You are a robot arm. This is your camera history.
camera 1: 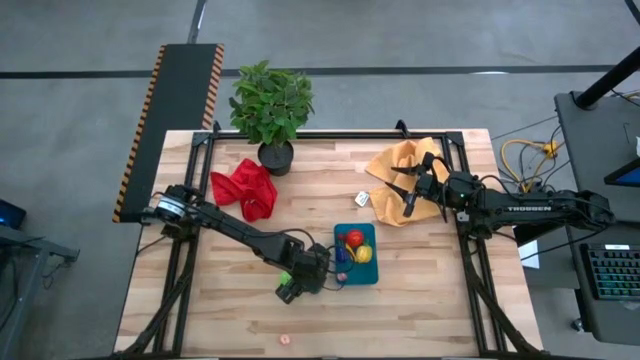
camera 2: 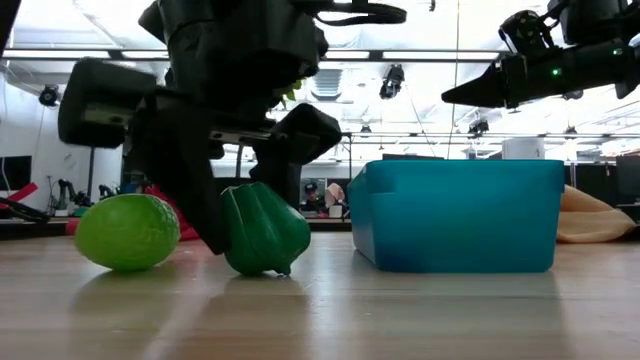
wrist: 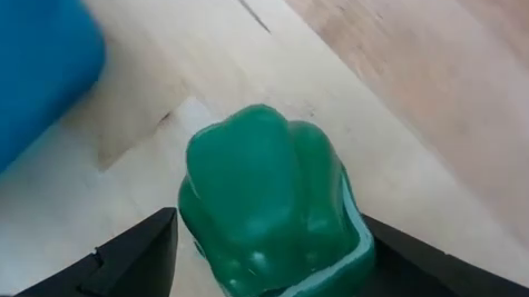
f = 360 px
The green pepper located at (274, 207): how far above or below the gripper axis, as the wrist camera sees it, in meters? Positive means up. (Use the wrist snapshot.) 0.019
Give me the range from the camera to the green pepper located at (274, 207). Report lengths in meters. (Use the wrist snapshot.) 0.079
